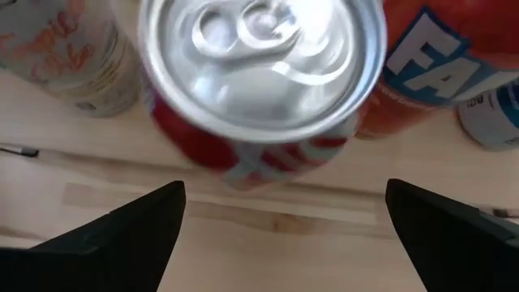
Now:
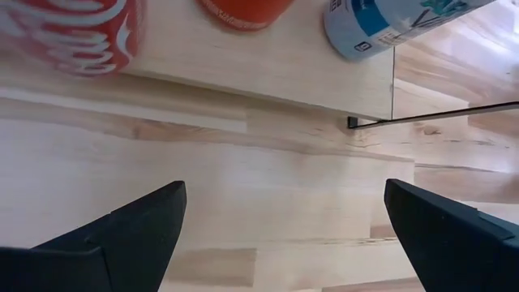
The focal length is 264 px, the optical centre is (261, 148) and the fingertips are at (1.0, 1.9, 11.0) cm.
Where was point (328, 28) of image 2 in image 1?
[466, 122]
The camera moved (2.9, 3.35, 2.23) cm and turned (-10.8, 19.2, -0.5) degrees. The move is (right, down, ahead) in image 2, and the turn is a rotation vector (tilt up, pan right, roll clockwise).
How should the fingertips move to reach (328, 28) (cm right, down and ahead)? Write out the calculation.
Same point in image 1: (466, 122)
Lens distortion: small
With the camera's turn undone = (466, 122) rotated by (10.8, -19.2, 0.5) degrees = (354, 80)
Shift in y = 80 - 28 = 52 px
Pixels from centre = 80 - 148 = -68 px
Depth = (focal length * move down - pixels from centre * move ahead) / shift = (264 * 3.35 - (-68) * 2.23) / 52 = (884.4 - (-151.64)) / 52 = 1036.04 / 52 = 19.9 cm
Right of the camera = (x - centre x) * depth / focal length = (328 - 261) * 19.9 / 264 = 5.1 cm
Down from the camera = (y - centre y) * depth / focal length = (28 - 148) * 19.9 / 264 = -9.0 cm
Offset = (right, down, depth) - fingertips = (5.1, -9.0, 19.9) - (1.0, 1.9, 11.0) = (4.1, -10.9, 8.9) cm
Between the fingers? no
